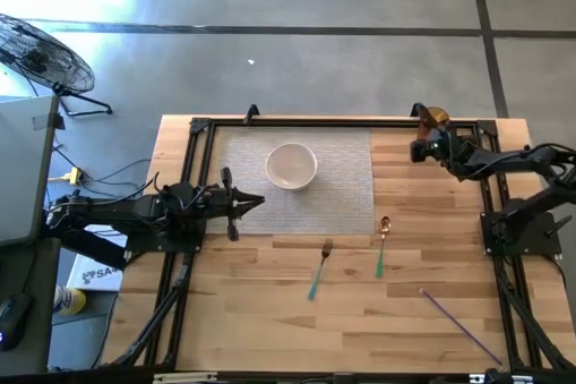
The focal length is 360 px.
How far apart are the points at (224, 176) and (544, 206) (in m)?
0.755
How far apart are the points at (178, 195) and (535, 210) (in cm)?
81.5
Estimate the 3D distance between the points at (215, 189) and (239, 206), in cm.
8.0
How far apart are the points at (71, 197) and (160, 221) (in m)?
0.210
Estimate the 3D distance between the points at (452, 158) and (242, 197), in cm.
53.7
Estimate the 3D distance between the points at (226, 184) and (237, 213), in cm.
8.7
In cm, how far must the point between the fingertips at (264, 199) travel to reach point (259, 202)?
1.6
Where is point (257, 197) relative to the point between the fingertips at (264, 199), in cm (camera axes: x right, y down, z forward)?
-1.5, -0.6, -1.0
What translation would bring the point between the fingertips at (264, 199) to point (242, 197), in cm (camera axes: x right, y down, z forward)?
-4.9, -0.7, -2.4
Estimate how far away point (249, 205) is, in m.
0.908
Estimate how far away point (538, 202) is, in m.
0.810
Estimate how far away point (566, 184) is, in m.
0.684
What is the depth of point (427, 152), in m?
1.047
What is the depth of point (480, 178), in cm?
88.1
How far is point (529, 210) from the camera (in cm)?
85.1
